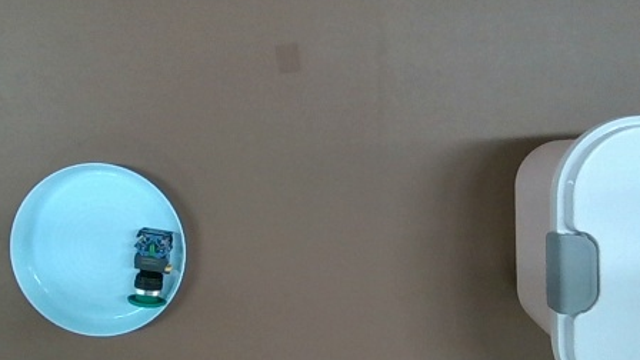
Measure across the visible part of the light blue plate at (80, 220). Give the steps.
Real span ~ 18.3 cm
Opposite edges: (98, 163), (98, 335)
Apparent span = 335 - 163 = 172 px
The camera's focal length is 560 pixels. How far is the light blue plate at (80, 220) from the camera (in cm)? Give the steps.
Depth = focal length * real span / apparent span = 560 * 18.3 / 172 = 59.6 cm
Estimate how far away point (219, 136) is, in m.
0.580
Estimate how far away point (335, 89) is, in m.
0.572
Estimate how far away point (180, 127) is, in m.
0.580
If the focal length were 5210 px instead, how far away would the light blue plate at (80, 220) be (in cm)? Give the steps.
Depth = focal length * real span / apparent span = 5210 * 18.3 / 172 = 554.3 cm
